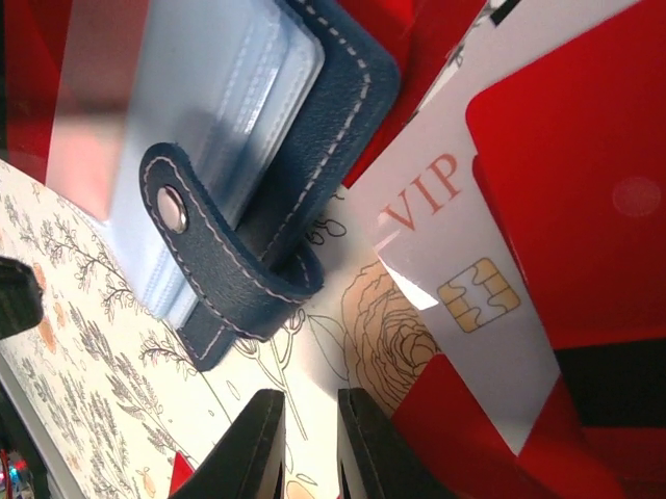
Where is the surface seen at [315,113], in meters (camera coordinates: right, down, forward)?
(-0.003, -0.022, 0.074)

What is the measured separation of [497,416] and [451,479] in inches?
0.74

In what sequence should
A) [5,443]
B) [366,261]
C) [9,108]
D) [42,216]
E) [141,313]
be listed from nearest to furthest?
[366,261], [9,108], [141,313], [42,216], [5,443]

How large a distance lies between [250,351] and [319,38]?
7.9 cm

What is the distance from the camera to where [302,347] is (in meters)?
0.103

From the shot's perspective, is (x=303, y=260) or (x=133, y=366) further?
(x=133, y=366)

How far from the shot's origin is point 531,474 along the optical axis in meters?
0.072

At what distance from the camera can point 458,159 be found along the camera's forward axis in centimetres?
6.8

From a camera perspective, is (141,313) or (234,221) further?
(141,313)

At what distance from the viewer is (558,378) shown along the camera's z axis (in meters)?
0.065

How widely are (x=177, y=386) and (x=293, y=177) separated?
0.345ft

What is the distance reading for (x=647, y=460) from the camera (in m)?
0.059

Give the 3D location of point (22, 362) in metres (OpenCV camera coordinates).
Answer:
(-0.237, 0.086, 0.324)

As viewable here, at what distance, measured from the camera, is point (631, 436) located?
0.060 metres

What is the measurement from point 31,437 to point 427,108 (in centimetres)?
41.9

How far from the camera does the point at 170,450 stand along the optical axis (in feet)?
0.562

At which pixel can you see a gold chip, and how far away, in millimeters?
(464, 303), 72 millimeters

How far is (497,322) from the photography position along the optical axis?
0.069 metres
